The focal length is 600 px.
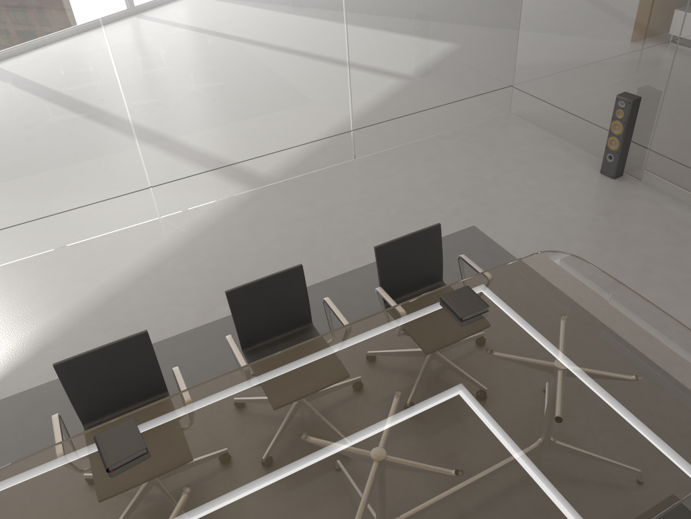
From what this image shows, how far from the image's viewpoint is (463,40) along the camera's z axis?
5.59 meters

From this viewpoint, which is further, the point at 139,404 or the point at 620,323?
the point at 139,404

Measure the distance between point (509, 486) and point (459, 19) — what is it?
449 cm

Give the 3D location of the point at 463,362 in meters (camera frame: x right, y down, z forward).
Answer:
(0.51, 0.45, 2.60)

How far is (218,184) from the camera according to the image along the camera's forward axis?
5.19m

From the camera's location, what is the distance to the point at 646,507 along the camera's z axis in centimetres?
203

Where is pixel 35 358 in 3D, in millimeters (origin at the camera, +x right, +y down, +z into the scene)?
(-1986, 633, 3833)

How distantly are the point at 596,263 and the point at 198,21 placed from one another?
338 centimetres

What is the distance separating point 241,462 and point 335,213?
9.71 feet

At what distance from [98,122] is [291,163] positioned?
5.46 ft

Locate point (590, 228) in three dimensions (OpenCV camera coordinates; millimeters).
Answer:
(1872, -234, 4567)

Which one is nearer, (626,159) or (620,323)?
(620,323)

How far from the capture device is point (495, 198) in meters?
5.00

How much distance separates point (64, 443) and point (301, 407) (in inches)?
37.7

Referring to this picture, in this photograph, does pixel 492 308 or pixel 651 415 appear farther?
pixel 492 308

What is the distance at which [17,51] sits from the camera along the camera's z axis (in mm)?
4000

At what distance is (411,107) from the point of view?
5.71m

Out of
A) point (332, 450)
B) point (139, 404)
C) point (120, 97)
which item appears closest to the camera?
point (332, 450)

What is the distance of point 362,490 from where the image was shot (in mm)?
2144

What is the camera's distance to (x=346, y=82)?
5253 millimetres

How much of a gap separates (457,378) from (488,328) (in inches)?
13.8

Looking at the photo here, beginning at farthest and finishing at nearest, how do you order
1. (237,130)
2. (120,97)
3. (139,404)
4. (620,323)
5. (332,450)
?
(237,130) → (120,97) → (139,404) → (620,323) → (332,450)

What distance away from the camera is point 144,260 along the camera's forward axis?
4620 millimetres
